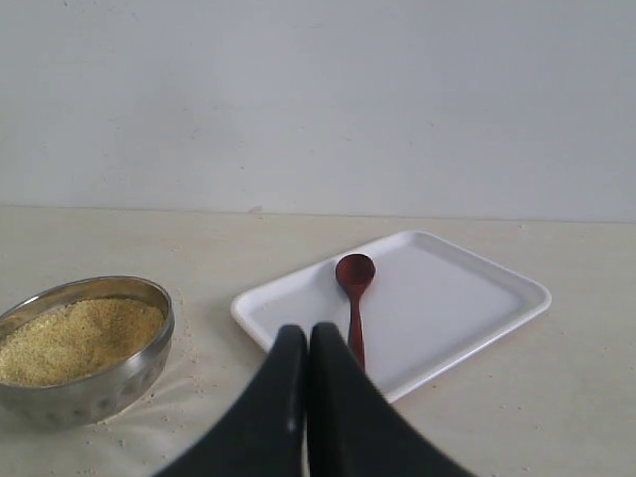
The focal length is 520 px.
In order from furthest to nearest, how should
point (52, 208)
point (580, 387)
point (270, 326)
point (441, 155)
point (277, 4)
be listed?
point (52, 208) > point (441, 155) > point (277, 4) > point (270, 326) > point (580, 387)

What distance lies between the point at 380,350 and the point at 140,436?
0.658ft

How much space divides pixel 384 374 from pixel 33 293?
0.39 m

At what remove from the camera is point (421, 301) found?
516mm

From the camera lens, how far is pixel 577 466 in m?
0.35

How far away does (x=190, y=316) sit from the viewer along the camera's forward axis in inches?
20.34

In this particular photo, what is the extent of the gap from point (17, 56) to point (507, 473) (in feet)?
2.39

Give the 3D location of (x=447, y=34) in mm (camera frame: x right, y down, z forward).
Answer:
(142, -223, 572)

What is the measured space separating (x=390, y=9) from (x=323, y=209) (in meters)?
0.26

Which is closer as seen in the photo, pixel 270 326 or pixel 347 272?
pixel 270 326

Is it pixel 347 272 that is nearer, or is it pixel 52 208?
pixel 347 272

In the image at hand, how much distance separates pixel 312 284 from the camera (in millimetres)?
552

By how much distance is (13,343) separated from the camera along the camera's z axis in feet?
1.33

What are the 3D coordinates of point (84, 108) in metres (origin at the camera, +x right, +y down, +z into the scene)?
(-0.313, -0.175, 0.702)

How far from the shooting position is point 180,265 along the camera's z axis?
60.9 cm

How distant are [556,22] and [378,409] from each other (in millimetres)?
579

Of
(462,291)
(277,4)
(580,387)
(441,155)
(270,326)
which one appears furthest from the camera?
(441,155)

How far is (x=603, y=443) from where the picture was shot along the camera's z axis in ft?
1.19

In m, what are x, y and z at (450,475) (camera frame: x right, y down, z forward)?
(0.016, 0.029, 0.066)

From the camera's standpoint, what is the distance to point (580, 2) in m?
0.54

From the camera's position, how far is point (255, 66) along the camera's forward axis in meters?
0.63

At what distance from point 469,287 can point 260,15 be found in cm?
38.2

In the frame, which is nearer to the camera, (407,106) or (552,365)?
(552,365)
